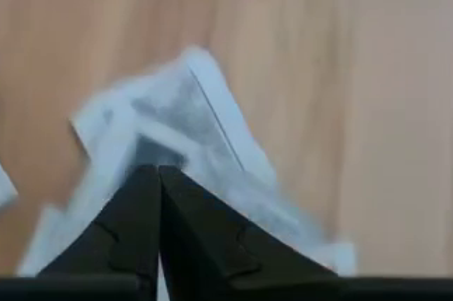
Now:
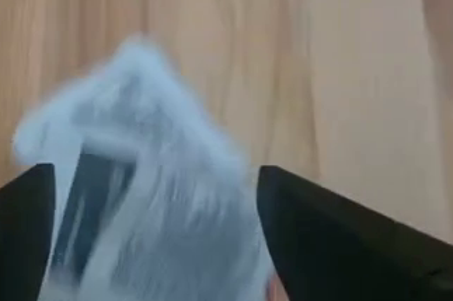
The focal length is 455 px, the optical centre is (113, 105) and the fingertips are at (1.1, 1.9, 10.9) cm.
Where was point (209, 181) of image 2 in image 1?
[243, 184]
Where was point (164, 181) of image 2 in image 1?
[206, 178]
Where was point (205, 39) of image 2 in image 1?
[259, 59]
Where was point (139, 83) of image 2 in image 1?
[195, 89]
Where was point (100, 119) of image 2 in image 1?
[157, 115]
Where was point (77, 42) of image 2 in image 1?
[145, 41]
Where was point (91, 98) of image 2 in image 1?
[152, 94]
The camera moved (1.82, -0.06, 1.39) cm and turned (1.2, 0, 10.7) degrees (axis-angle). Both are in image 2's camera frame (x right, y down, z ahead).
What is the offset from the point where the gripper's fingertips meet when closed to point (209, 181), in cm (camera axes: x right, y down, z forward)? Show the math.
In image 1: (243, 184)
Lens distortion: small
Corrected for the turn = (243, 184) rotated by (-1.2, 0, -10.7) degrees = (257, 168)
Shift in x = 257 - 209 = 48 px
Pixels from centre = 257 - 113 = 144 px
Depth = (focal length * move right - pixels from centre * move ahead) / shift = (455 * 1.82 - 144 * 1.39) / 48 = (828.1 - 200.16) / 48 = 627.94 / 48 = 13.1 cm
Right of the camera = (x - centre x) * depth / focal length = (209 - 113) * 13.1 / 455 = 2.8 cm
Down from the camera = (y - centre y) * depth / focal length = (181 - 105) * 13.1 / 455 = 2.2 cm
From the fingertips = (right, down, depth) - fingertips = (2.8, 2.2, 13.1) - (1.1, 1.9, 10.9) = (1.7, 0.3, 2.2) cm
Would the fingertips close on that exact spot? no
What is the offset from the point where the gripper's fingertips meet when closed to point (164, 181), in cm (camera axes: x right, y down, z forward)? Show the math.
In image 1: (206, 178)
Lens distortion: small
Corrected for the turn = (206, 178) rotated by (-1.2, 0, -10.7) degrees = (219, 169)
Shift in x = 219 - 164 = 55 px
Pixels from centre = 219 - 113 = 106 px
Depth = (focal length * move right - pixels from centre * move ahead) / shift = (455 * 1.82 - 106 * 1.39) / 55 = (828.1 - 147.34) / 55 = 680.76 / 55 = 12.4 cm
Right of the camera = (x - centre x) * depth / focal length = (164 - 113) * 12.4 / 455 = 1.4 cm
Down from the camera = (y - centre y) * depth / focal length = (181 - 105) * 12.4 / 455 = 2.1 cm
From the fingertips = (right, down, depth) - fingertips = (1.4, 2.1, 12.4) - (1.1, 1.9, 10.9) = (0.3, 0.2, 1.5) cm
Would the fingertips close on that exact spot? maybe
